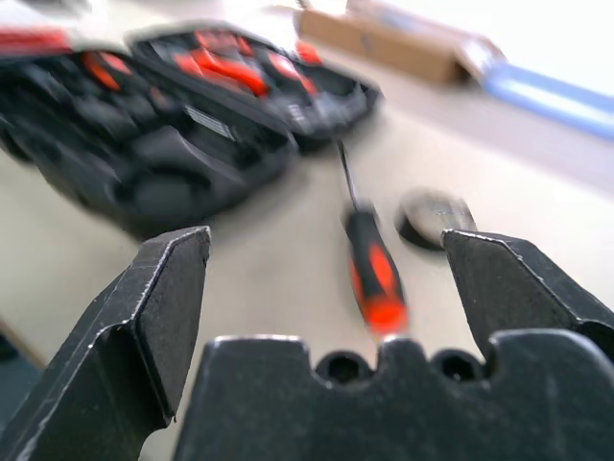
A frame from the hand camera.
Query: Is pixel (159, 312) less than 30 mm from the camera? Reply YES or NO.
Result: NO
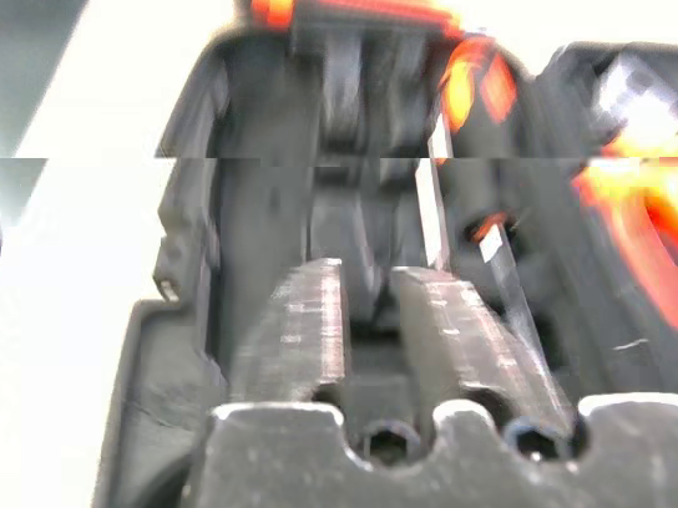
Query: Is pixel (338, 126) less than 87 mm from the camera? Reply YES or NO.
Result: NO
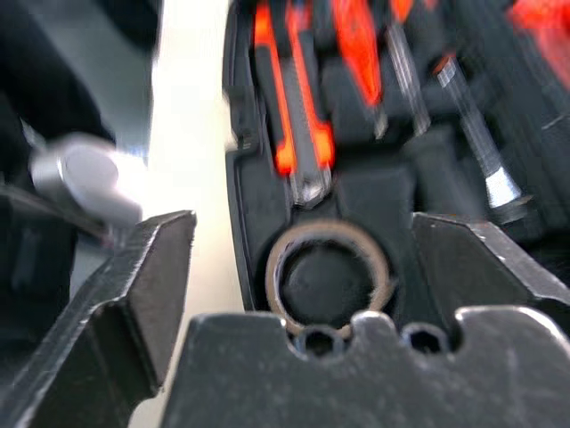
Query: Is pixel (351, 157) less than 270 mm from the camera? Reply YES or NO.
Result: YES
